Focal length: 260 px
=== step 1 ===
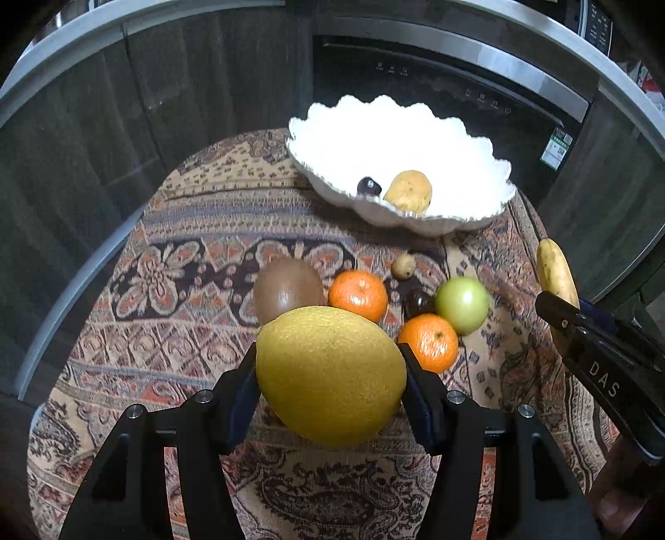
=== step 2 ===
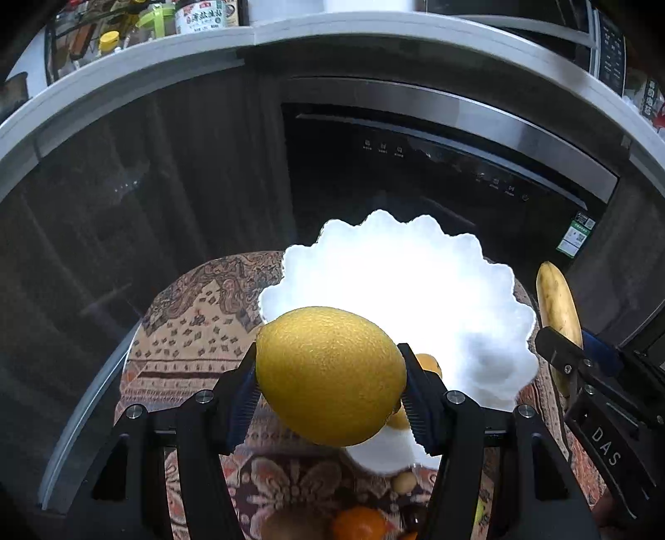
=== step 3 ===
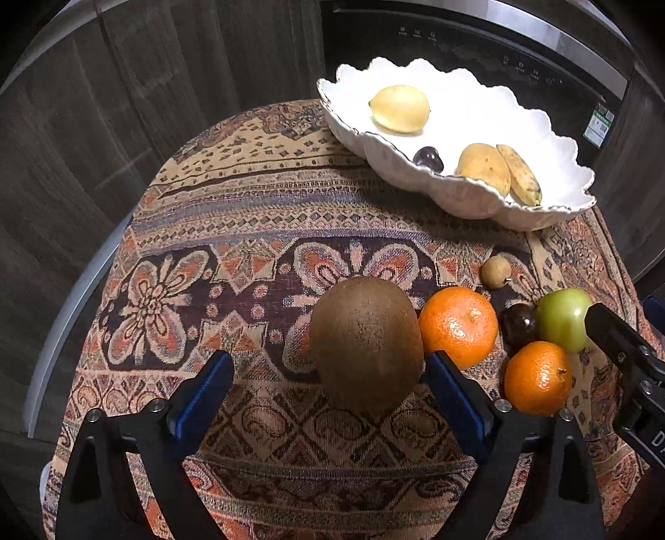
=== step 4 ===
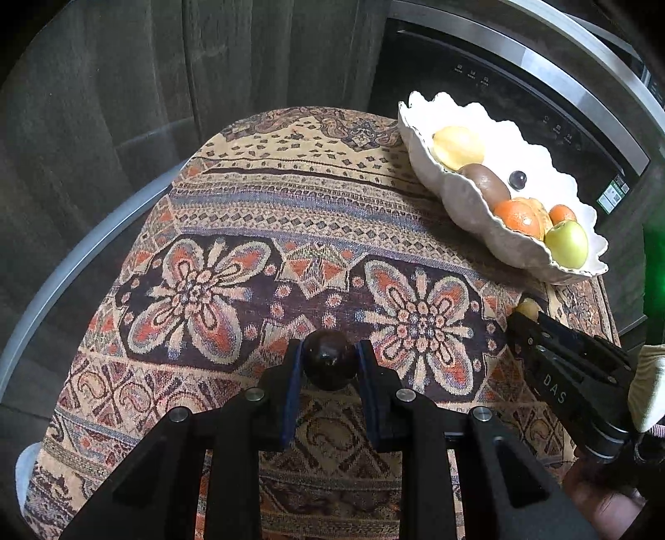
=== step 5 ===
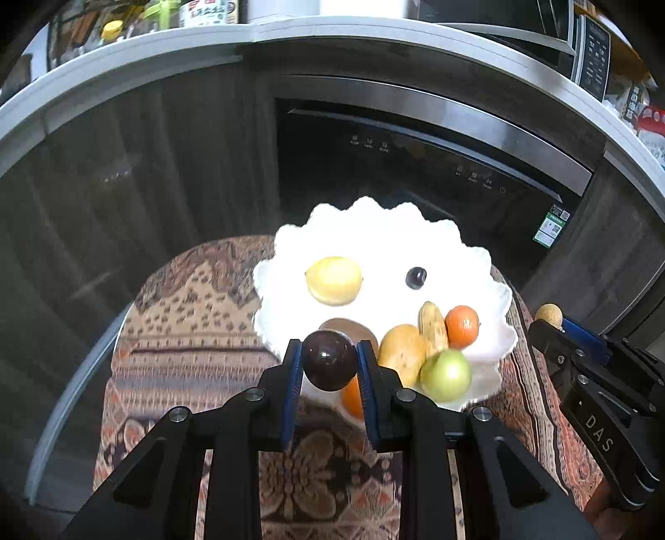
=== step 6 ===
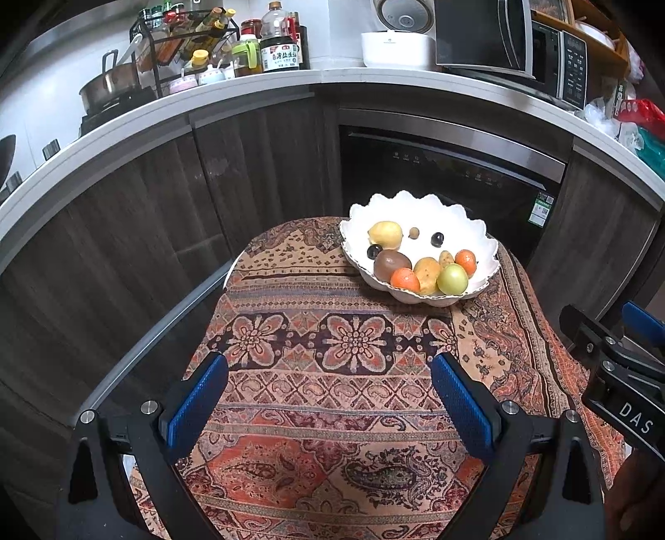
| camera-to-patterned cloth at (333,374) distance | 314 millimetres. |
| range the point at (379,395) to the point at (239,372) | 187 millimetres. |
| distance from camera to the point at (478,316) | 359 millimetres. |
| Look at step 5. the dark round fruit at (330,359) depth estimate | 108 millimetres. |
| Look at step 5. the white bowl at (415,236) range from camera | 333 millimetres. |
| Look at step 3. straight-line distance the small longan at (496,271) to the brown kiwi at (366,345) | 113 millimetres. |
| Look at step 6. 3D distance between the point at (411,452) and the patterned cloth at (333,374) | 142 millimetres. |
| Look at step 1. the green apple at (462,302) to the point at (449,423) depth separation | 115 millimetres. |
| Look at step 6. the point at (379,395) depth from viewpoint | 290 millimetres. |
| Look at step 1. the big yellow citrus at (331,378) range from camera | 75 millimetres. |
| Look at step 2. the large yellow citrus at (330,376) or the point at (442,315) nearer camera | The large yellow citrus at (330,376). |
